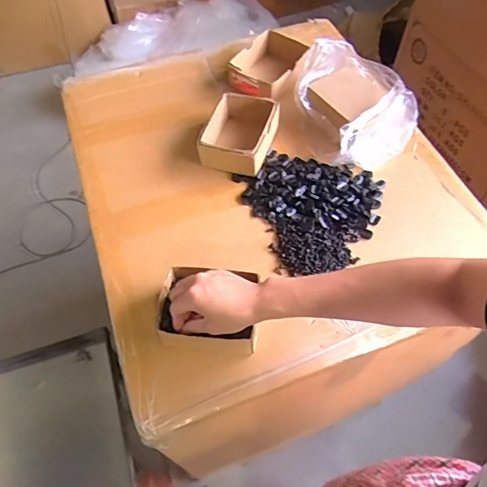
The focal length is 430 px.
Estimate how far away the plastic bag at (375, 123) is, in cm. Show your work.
Edge pixels: (345, 40), (345, 164)
Physical size ≈ 21.9 cm
Size in the image = 164 - 40 = 124 px
Distance = focal length × physical size / size in the image = 430 × 21.9 / 124 = 75.9 cm
